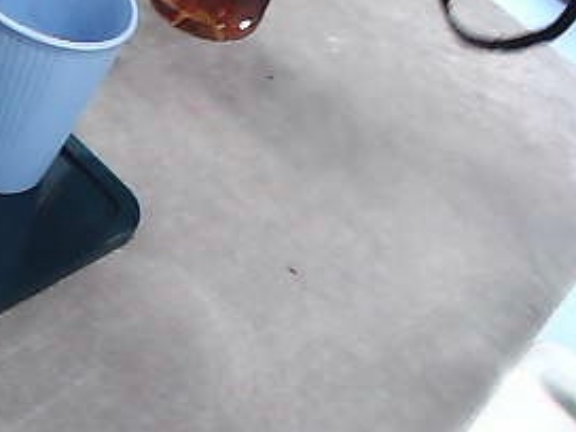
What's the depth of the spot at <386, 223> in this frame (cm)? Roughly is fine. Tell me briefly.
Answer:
Maybe 63 cm.
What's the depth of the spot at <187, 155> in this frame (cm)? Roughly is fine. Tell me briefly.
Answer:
Maybe 58 cm.
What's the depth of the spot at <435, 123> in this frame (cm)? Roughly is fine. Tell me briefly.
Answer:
Maybe 76 cm.
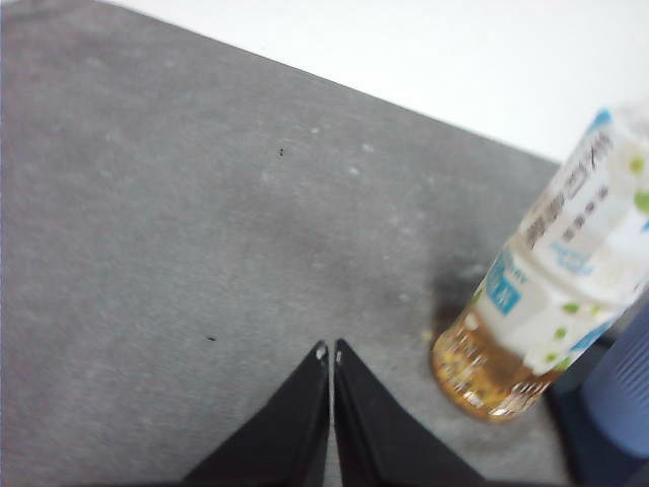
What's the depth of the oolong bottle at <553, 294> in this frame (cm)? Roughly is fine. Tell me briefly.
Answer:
Maybe 22 cm.
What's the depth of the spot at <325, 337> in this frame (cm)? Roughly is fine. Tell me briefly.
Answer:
Maybe 28 cm.
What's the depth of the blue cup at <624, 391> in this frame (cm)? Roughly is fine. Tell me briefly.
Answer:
Maybe 28 cm.
